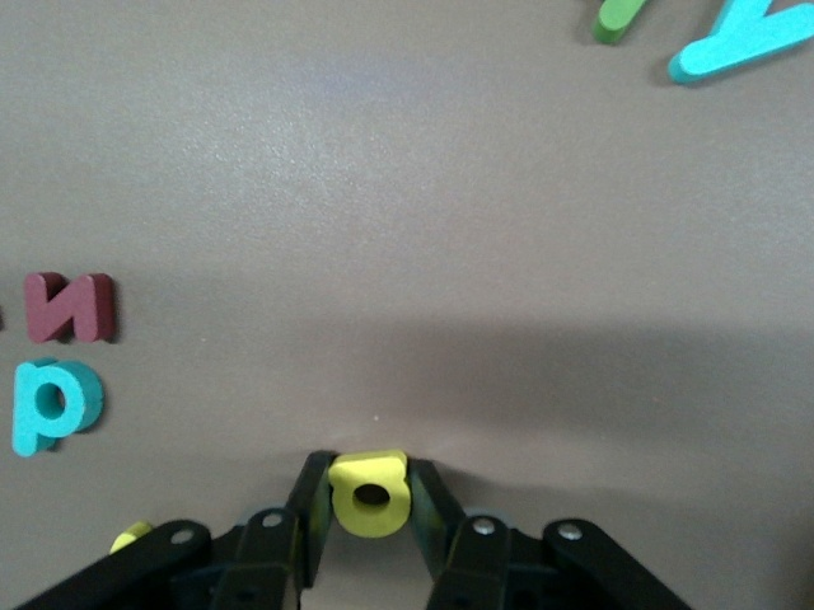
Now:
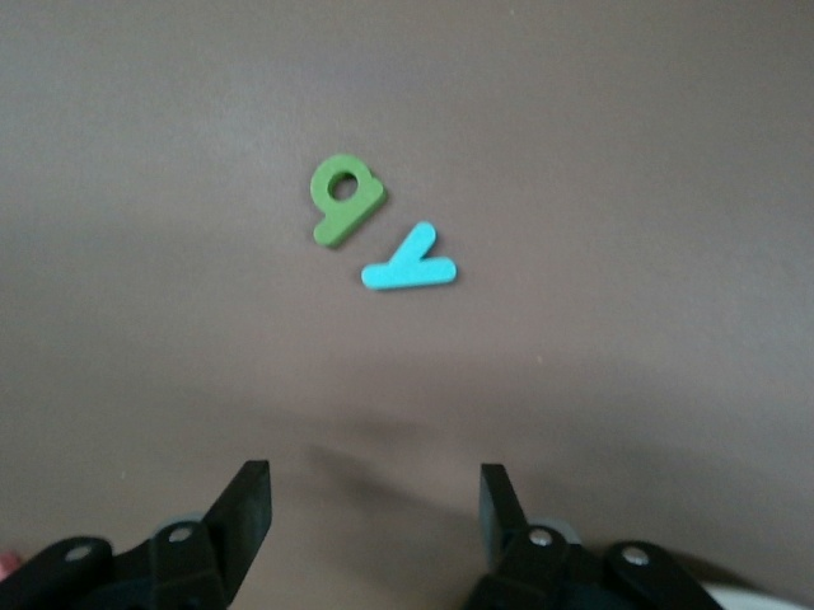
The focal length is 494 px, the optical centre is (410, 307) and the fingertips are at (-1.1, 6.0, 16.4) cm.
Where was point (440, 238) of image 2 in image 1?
out of view
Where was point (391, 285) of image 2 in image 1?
[721, 67]
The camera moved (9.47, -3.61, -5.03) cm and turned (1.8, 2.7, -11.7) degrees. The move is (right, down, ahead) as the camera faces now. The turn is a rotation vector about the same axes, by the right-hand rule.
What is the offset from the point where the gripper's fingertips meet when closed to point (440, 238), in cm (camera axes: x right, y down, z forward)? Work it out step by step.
Match in image 1: out of view, so can't triangulate
Depth by eye ≈ 19.0 cm
Right of the camera = (x - centre x) × depth / focal length = (440 - 410) × 19.0 / 494 = 1.2 cm
Down from the camera = (y - centre y) × depth / focal length = (238 - 307) × 19.0 / 494 = -2.7 cm
Offset = (right, down, depth) - fingertips = (1.2, -2.7, 19.0) - (-1.1, 6.0, 16.4) = (2.3, -8.7, 2.6) cm
Would the fingertips close on that exact spot? no
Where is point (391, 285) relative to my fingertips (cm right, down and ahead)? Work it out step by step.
Match in image 1: (721, 67)
Lens distortion: small
With the camera's turn undone = (721, 67) rotated by (-1.8, -2.7, 11.7) degrees = (724, 155)
Shift in x = 724 - 391 = 333 px
Pixels from centre = 724 - 410 = 314 px
Depth = (focal length × move right - pixels from centre × move ahead) / shift = (494 × 9.47 - 314 × (-5.03)) / 333 = (4678.18 - (-1579.42)) / 333 = 6257.6 / 333 = 18.8 cm
Right of the camera = (x - centre x) × depth / focal length = (391 - 410) × 18.8 / 494 = -0.7 cm
Down from the camera = (y - centre y) × depth / focal length = (285 - 307) × 18.8 / 494 = -0.8 cm
Offset = (right, down, depth) - fingertips = (-0.7, -0.8, 18.8) - (-1.1, 6.0, 16.4) = (0.4, -6.8, 2.4) cm
Would the fingertips close on that exact spot? no
